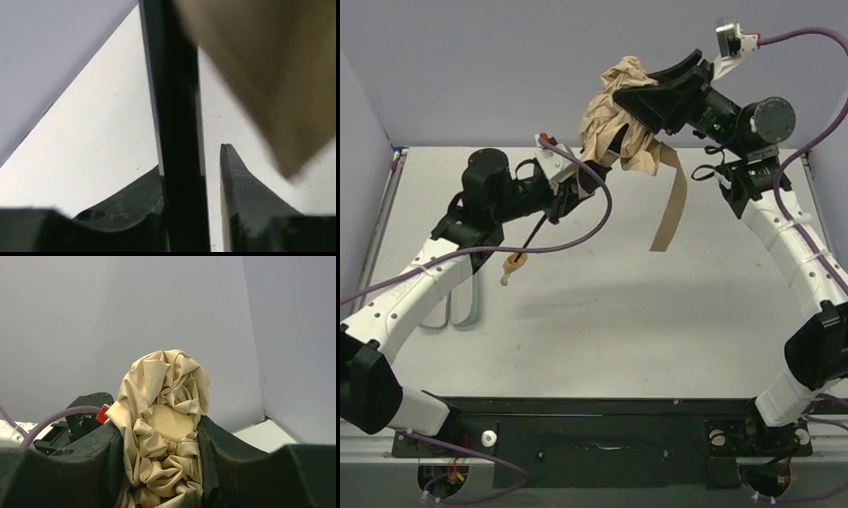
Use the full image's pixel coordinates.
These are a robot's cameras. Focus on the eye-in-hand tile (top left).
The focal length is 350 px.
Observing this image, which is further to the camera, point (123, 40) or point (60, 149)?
point (123, 40)

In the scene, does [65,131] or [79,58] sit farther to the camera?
[79,58]

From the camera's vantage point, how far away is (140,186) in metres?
0.10

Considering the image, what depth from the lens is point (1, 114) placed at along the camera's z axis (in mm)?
577

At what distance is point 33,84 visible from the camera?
23.66 inches

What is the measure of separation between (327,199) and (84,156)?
1.156 ft

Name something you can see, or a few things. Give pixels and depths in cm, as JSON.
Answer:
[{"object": "thin black shaft", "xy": [173, 88], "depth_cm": 8.8}]

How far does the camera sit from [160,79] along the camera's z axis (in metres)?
0.09

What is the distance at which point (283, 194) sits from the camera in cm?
43.7

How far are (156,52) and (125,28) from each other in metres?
0.63

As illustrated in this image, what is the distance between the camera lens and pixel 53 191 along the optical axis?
0.54 m

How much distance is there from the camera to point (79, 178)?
54.0 centimetres

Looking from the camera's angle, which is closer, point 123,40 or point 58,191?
point 58,191

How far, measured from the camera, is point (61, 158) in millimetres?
566

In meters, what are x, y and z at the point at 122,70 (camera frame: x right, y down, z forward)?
(-0.075, -0.096, 0.627)

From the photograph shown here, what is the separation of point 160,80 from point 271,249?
61mm

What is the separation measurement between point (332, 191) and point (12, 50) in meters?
0.49

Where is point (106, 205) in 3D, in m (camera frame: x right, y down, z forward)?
(-0.014, 0.018, 0.084)
